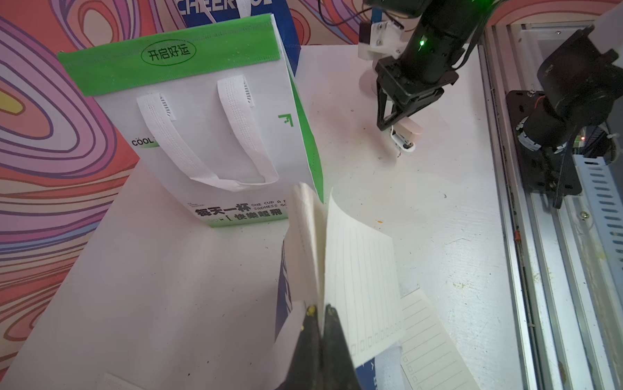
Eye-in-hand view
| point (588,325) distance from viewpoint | 27.5 centimeters |
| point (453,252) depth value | 33.5 centimeters |
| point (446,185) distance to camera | 37.9 centimeters |
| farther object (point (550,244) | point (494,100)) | point (494,100) |
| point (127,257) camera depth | 42.8 centimeters |
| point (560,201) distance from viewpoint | 32.7 centimeters |
